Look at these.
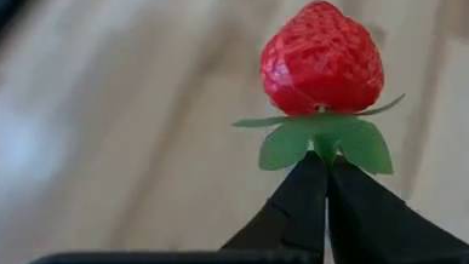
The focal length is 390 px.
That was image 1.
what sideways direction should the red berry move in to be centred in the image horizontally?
left

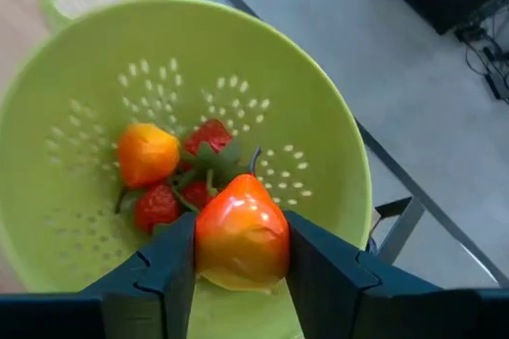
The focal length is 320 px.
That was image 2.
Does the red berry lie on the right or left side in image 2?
left

